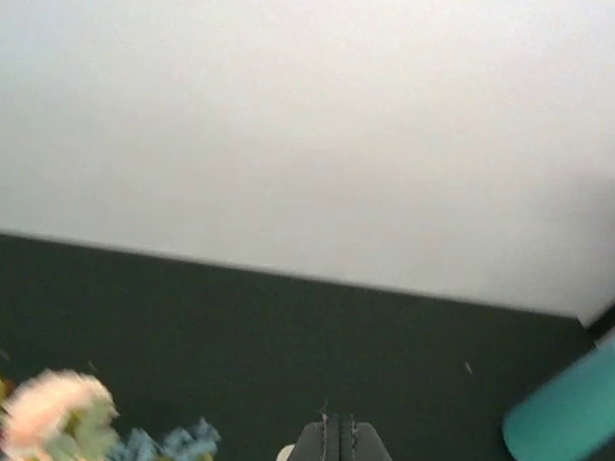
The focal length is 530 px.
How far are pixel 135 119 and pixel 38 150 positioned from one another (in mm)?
120

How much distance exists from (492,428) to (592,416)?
153 mm

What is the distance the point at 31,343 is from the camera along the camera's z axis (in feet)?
1.894

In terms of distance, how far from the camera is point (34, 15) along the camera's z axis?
1.723 feet

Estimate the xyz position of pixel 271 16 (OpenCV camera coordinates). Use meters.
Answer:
(-0.036, -0.215, 0.548)

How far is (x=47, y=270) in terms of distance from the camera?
657 mm

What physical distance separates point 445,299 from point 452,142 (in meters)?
0.304

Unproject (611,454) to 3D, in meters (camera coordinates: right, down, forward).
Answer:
(0.452, 0.333, 0.728)

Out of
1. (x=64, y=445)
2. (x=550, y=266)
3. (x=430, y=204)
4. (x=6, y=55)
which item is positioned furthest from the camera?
(x=550, y=266)

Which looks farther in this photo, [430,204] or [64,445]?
[430,204]

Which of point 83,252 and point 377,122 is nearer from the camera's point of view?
point 377,122

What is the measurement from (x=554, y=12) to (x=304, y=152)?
1.048 ft

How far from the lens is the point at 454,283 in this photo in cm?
86.1

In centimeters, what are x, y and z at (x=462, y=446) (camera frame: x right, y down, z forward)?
(20.3, 28.2, 65.6)

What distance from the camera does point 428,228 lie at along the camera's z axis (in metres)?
0.770

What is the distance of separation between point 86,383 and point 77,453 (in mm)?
49

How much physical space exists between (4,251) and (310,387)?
41.1cm

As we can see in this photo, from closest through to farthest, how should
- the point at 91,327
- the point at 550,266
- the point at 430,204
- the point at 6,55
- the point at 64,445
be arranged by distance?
the point at 64,445 < the point at 6,55 < the point at 91,327 < the point at 430,204 < the point at 550,266

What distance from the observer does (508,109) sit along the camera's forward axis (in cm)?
65.0

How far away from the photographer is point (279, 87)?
23.63 inches

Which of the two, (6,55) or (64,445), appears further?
(6,55)

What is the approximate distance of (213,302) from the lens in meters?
0.701

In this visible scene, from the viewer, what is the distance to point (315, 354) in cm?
69.2
